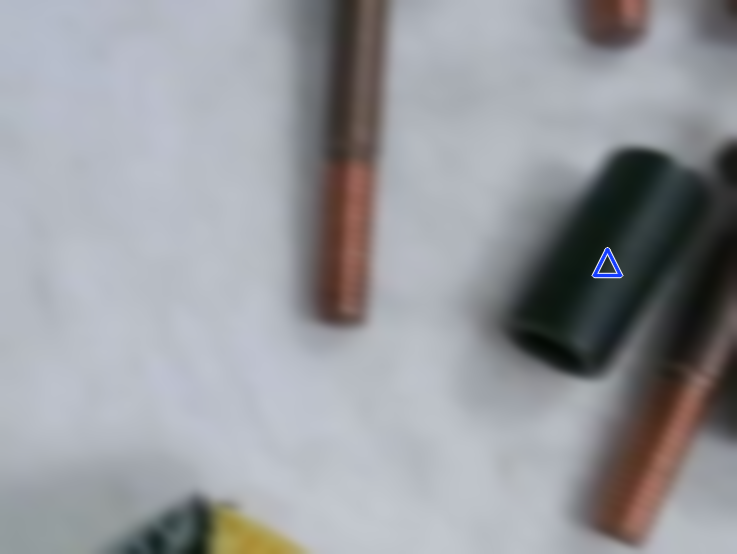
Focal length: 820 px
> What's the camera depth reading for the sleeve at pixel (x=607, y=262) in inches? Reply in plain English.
Roughly 5.1 inches from the viewpoint.
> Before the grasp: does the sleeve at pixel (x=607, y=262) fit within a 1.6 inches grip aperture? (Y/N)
Y
